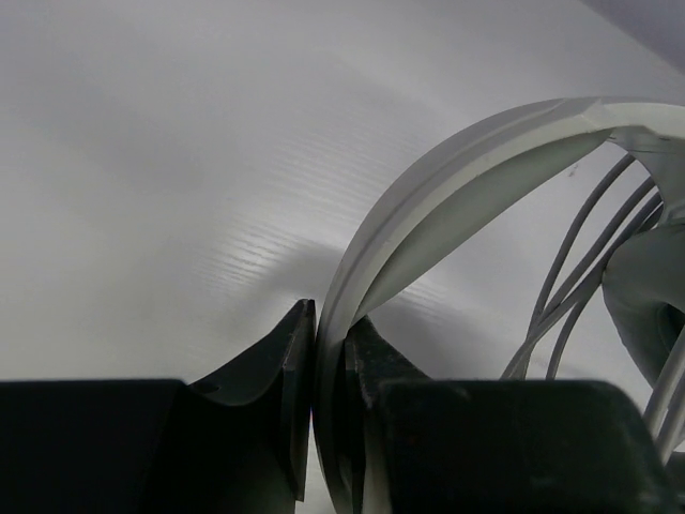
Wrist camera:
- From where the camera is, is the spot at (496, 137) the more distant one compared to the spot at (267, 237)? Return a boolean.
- false
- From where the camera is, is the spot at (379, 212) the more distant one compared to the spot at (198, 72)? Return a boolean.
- false
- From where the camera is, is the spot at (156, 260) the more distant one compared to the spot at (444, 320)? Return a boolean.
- false
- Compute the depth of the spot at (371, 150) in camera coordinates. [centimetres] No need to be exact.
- approximately 28 cm
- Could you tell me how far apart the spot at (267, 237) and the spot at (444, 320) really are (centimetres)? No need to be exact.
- approximately 13 cm
